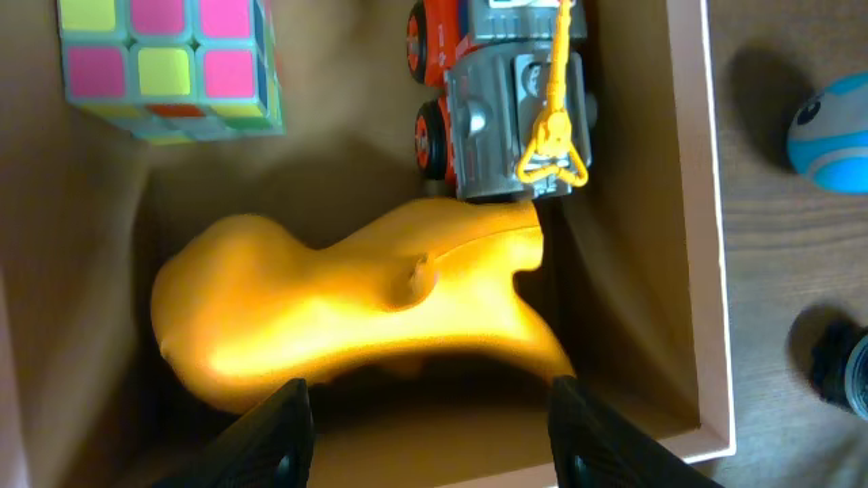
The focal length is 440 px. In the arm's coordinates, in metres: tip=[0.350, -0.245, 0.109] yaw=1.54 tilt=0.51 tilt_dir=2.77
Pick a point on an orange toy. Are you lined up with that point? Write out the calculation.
Orange toy: at (275, 311)
Spot straight below the gripper: (402, 347)
Error right in the image ≈ -0.040 m
Error up in the image ≈ 0.013 m
Image right, in the arm's axes = (cos(yaw), sin(yaw)) = (cos(1.54), sin(1.54)) = (0.031, 1.000)
Image up, in the arm's axes = (-sin(yaw), cos(yaw)) = (-1.000, 0.031)
Move = error right × image right + error up × image up = -0.040 × (0.031, 1.000) + 0.013 × (-1.000, 0.031) = (-0.014, -0.040) m
Goal = tip + move = (0.350, -0.245) + (-0.014, -0.040) = (0.336, -0.285) m
Distance to move = √((-0.014)² + (-0.040)²) = 0.042 m
Lined up (within 0.02 m)? 0.042 ≥ 0.02, so no
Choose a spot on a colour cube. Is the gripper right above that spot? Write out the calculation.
Colour cube: at (170, 61)
Spot straight below the gripper: (402, 347)
Error right in the image ≈ -0.074 m
Error up in the image ≈ 0.091 m
Image right, in the arm's axes = (cos(yaw), sin(yaw)) = (cos(1.54), sin(1.54)) = (0.031, 1.000)
Image up, in the arm's axes = (-sin(yaw), cos(yaw)) = (-1.000, 0.031)
Move = error right × image right + error up × image up = -0.074 × (0.031, 1.000) + 0.091 × (-1.000, 0.031) = (-0.093, -0.071) m
Goal = tip + move = (0.350, -0.245) + (-0.093, -0.071) = (0.257, -0.316) m
Distance to move = √((-0.093)² + (-0.071)²) = 0.117 m
Lined up (within 0.02 m)? 0.117 ≥ 0.02, so no
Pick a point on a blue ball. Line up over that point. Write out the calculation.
Blue ball: at (827, 143)
Spot straight below the gripper: (402, 347)
Error right in the image ≈ 0.211 m
Error up in the image ≈ 0.090 m
Image right, in the arm's axes = (cos(yaw), sin(yaw)) = (cos(1.54), sin(1.54)) = (0.031, 1.000)
Image up, in the arm's axes = (-sin(yaw), cos(yaw)) = (-1.000, 0.031)
Move = error right × image right + error up × image up = 0.211 × (0.031, 1.000) + 0.090 × (-1.000, 0.031) = (-0.083, 0.214) m
Goal = tip + move = (0.350, -0.245) + (-0.083, 0.214) = (0.267, -0.031) m
Distance to move = √((-0.083)² + 0.214²) = 0.230 m
Lined up already (within 0.02 m)? 0.230 ≥ 0.02, so no
